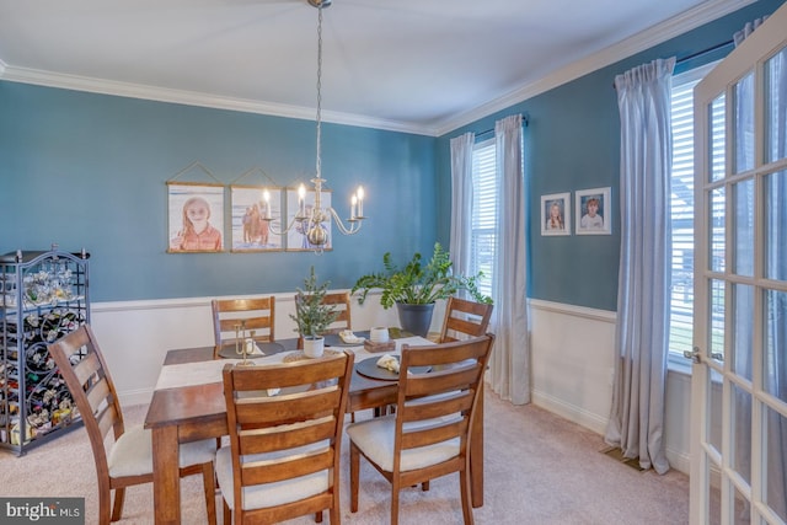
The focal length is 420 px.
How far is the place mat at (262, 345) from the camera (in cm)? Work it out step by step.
Opposite edges: (218, 353), (283, 346)
Actual span ≈ 37.8 cm
Span in pixels = √((283 − 218)² + (353 − 346)²) = 65 px
Distance from the camera = focal length × actual span ÷ span in pixels = 420 × 37.8 ÷ 65 = 244.2 cm
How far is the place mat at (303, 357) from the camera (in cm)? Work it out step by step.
Opposite edges: (282, 358), (342, 352)
Actual span ≈ 31.9 cm
Span in pixels = √((342 − 282)² + (358 − 352)²) = 60 px
Distance from the camera = focal length × actual span ÷ span in pixels = 420 × 31.9 ÷ 60 = 223.3 cm
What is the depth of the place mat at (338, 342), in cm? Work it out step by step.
Opposite edges: (324, 340), (367, 339)
Actual span ≈ 27.3 cm
Span in pixels = √((367 − 324)² + (340 − 339)²) = 43 px
Distance from the camera = focal length × actual span ÷ span in pixels = 420 × 27.3 ÷ 43 = 266.7 cm
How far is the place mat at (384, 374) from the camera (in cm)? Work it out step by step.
Opposite edges: (361, 360), (429, 372)
Actual span ≈ 33.4 cm
Span in pixels = √((429 − 361)² + (372 − 360)²) = 69 px
Distance from the camera = focal length × actual span ÷ span in pixels = 420 × 33.4 ÷ 69 = 203.3 cm
